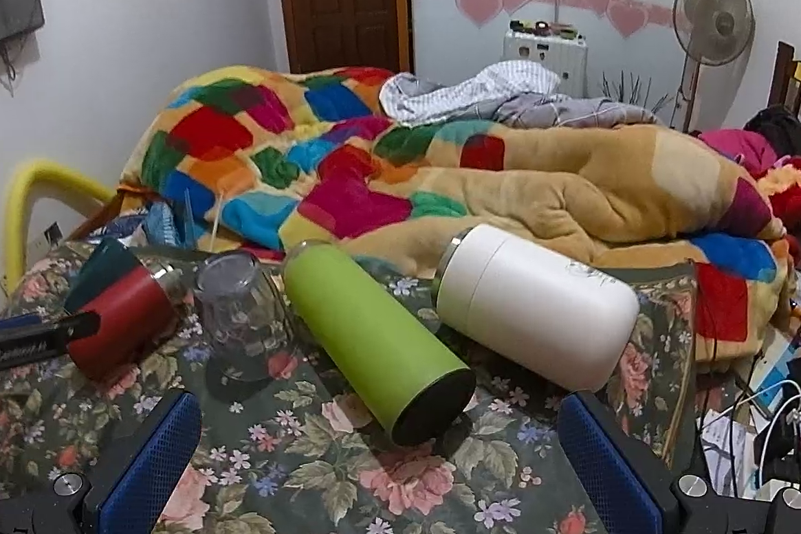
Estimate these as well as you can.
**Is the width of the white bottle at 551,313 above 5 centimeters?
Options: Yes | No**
Yes

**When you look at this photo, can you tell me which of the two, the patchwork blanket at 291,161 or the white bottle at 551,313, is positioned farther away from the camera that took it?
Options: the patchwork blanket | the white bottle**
the patchwork blanket

